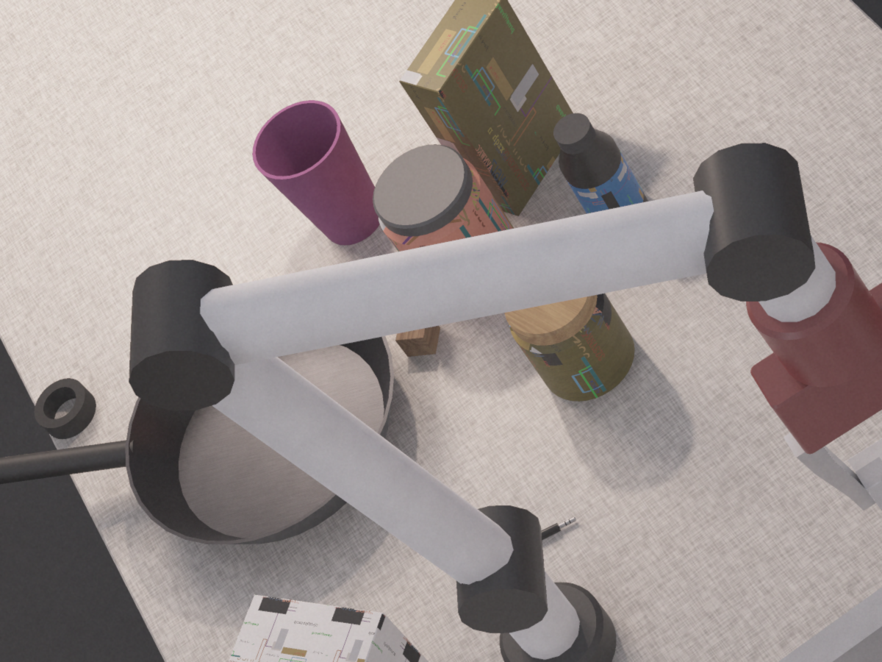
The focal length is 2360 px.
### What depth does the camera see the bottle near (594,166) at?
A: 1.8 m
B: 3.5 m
A

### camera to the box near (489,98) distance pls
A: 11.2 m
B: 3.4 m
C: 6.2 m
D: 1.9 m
D

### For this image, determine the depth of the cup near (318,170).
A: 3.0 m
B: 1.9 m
B

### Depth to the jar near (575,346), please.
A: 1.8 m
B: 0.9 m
A

